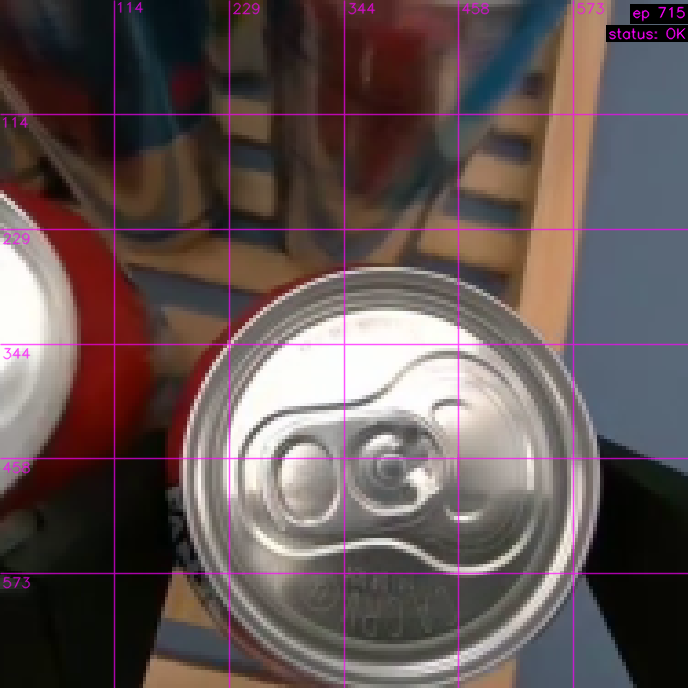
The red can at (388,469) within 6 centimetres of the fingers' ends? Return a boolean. true
